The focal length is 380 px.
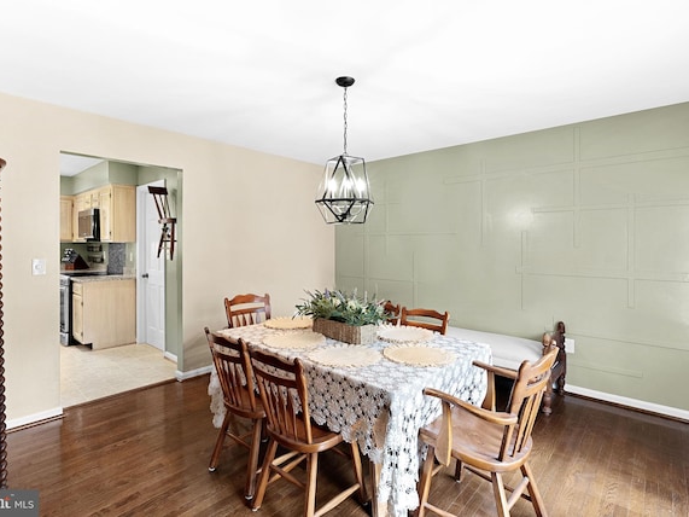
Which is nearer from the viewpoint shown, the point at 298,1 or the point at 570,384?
the point at 298,1

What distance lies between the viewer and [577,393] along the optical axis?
3525 millimetres

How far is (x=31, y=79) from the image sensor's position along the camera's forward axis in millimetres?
2554

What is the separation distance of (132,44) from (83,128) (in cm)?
140

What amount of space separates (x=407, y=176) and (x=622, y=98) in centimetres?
219

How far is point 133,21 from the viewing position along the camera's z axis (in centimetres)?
192

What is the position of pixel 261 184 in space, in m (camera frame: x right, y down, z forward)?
(-0.98, -0.87, 4.49)

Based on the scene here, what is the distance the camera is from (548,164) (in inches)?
143

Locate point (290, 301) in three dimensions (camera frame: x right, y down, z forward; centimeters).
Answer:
(-69, 55, 489)

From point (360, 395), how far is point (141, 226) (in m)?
4.35

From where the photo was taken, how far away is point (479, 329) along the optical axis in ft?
13.4

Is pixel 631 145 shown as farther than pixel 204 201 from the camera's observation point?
No

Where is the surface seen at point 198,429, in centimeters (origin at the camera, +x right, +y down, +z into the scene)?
(-108, 127, 285)

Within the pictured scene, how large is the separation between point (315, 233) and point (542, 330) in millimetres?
2910

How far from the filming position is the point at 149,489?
2.14 metres

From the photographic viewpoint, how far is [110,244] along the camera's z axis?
223 inches

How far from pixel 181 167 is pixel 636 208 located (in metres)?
4.09

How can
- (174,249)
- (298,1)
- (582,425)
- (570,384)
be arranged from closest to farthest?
(298,1) < (582,425) < (570,384) < (174,249)

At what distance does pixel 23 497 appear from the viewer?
1927 millimetres

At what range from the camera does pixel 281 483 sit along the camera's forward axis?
2220 millimetres

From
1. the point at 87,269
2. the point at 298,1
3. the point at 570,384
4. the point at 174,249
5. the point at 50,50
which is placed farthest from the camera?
the point at 87,269

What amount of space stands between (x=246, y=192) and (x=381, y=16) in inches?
111

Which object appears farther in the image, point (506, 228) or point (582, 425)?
point (506, 228)
